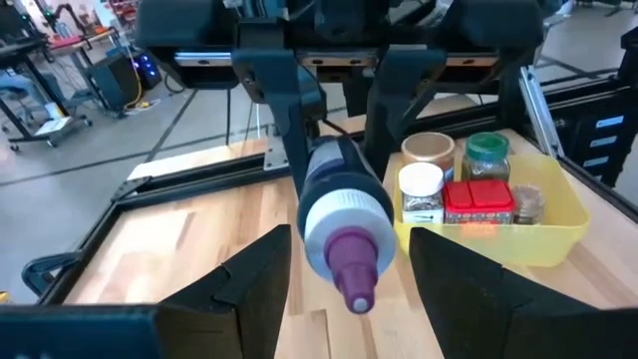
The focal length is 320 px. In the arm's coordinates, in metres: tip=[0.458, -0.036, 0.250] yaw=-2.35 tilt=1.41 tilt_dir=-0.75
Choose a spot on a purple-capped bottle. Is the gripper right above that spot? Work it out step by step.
Purple-capped bottle: pixel (344, 214)
Where the gripper would land: (351, 238)
Error right in the picture ≈ 0.000 m
Error up in the picture ≈ -0.008 m (measured parallel to the ground, though from here the point appears above the landing spot)
Picture right, in the arm's axes = (cos(yaw), sin(yaw)) = (cos(-2.35), sin(-2.35)) = (-0.703, -0.711)
Picture up, in the arm's axes = (-sin(yaw), cos(yaw)) = (0.711, -0.703)
Move = error right × picture right + error up × picture up = 0.000 × (-0.703, -0.711) + (-0.008) × (0.711, -0.703) = (-0.006, 0.006) m
New position = tip + move = (0.458, -0.036) + (-0.006, 0.006) = (0.452, -0.030) m
Length of the move = √((-0.006)² + 0.006²) = 0.008 m
Lined up (within 0.02 m)? 0.008 < 0.02, so yes
